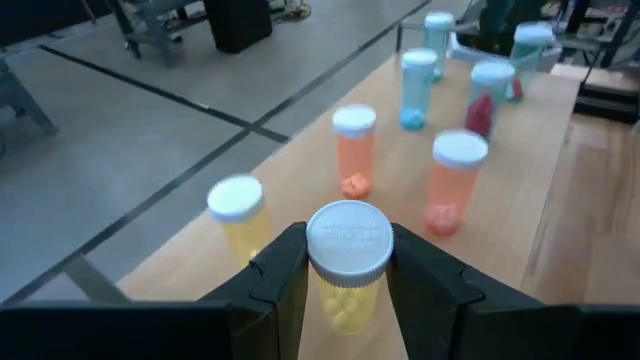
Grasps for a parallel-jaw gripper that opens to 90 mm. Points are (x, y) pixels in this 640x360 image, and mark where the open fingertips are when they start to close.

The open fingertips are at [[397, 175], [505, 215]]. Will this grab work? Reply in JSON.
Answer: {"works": true}

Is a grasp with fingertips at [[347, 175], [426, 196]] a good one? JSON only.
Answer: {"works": false, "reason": "finger_hits_object"}

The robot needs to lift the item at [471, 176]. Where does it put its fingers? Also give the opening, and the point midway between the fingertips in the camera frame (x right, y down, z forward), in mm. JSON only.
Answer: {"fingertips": [[408, 178], [495, 198]], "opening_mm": 48, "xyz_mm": [72, 3, 183]}

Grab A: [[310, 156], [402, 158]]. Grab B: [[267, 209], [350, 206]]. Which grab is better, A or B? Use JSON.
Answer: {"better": "A", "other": "misses"}

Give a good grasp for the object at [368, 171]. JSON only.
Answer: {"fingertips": [[320, 157], [391, 155]]}

